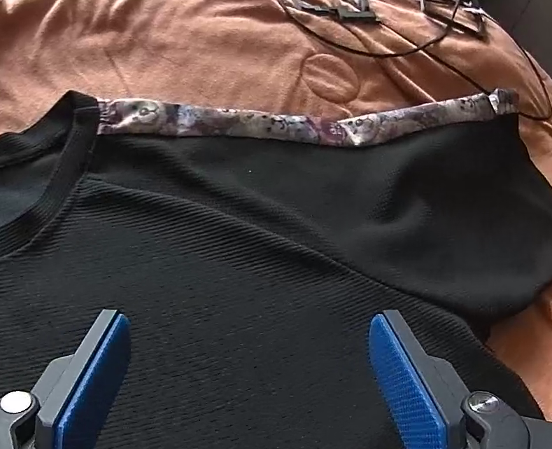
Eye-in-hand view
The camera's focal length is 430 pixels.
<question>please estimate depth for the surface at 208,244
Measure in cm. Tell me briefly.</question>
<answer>Estimated at 25.2 centimeters.</answer>
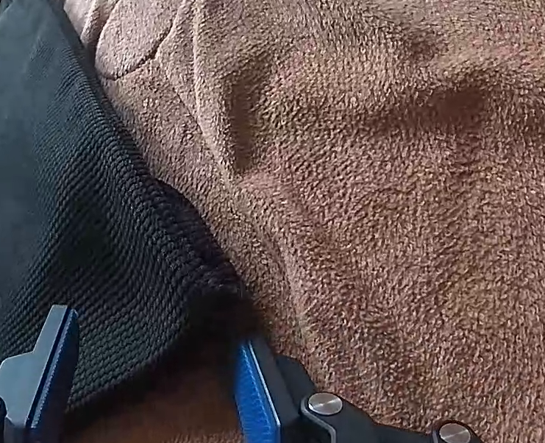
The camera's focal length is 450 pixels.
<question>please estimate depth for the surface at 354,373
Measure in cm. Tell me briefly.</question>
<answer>Estimated at 9.8 centimeters.</answer>
